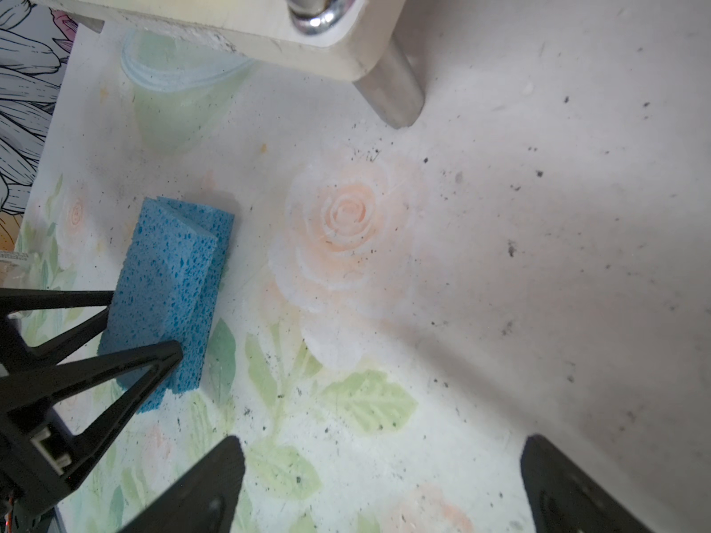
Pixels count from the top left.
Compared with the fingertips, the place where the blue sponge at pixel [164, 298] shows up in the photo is higher.
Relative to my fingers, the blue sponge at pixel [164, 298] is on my left.
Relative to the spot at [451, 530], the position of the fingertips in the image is higher.
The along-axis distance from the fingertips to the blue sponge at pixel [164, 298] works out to 10.4 centimeters.
